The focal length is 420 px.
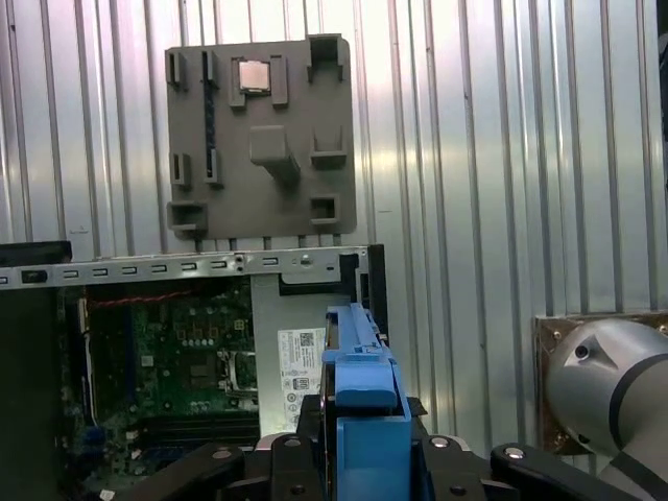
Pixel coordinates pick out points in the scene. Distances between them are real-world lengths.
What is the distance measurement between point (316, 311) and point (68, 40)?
442mm

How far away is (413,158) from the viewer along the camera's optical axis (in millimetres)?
470

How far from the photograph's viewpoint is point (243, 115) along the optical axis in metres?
0.463

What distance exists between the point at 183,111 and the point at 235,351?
0.276 meters

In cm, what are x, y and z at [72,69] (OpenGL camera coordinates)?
(-30.1, 21.7, -47.3)

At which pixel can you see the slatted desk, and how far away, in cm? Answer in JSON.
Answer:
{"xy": [470, 157], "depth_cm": 47.3}

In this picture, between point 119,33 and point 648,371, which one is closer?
point 648,371

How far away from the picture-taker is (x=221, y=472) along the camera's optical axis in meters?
0.101

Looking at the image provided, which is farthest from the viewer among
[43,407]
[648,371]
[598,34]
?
[598,34]

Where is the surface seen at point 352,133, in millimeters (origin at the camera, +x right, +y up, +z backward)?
(22, 138, -463)

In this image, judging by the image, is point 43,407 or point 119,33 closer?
point 43,407

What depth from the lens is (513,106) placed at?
0.468 m

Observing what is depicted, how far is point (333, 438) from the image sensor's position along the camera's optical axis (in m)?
0.126

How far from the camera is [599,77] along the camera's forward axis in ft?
1.526

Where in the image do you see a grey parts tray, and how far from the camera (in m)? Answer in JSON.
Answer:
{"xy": [261, 136], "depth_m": 0.327}

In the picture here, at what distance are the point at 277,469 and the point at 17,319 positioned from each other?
0.418m

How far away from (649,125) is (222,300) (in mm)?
521

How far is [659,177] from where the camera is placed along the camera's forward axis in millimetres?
466

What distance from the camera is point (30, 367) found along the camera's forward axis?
413mm
